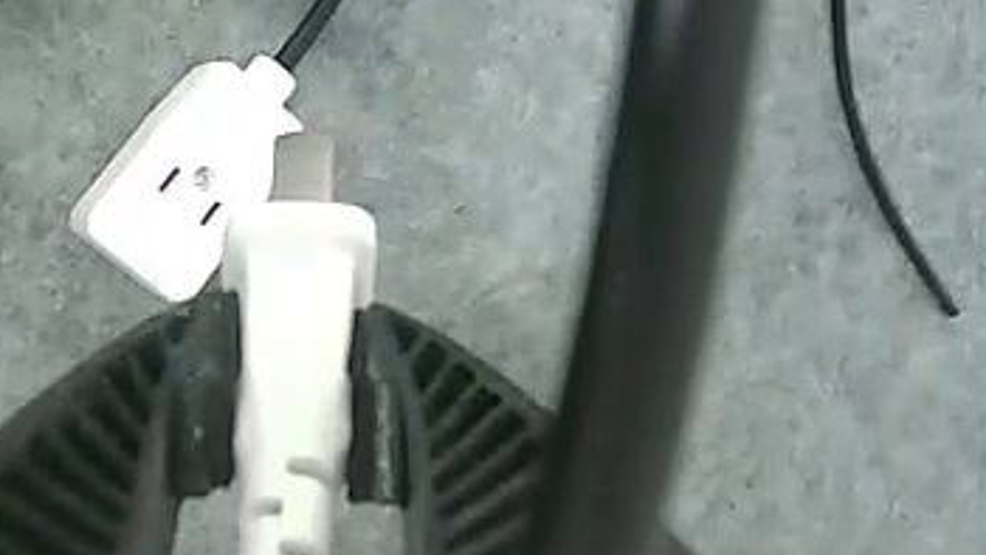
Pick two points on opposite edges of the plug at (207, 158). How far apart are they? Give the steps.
Real size ≈ 5.7 cm
Endpoints: (121, 267), (281, 67)
Apparent size = √((281 − 121)² + (267 − 67)²) = 256 px
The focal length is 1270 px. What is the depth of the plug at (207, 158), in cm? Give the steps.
Depth = focal length × real size / apparent size = 1270 × 5.7 / 256 = 28.3 cm
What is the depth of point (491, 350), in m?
0.323
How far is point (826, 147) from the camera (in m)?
0.361
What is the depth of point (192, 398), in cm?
12.3
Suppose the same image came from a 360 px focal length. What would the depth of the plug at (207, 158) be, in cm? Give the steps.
Depth = focal length × real size / apparent size = 360 × 5.7 / 256 = 8.0 cm
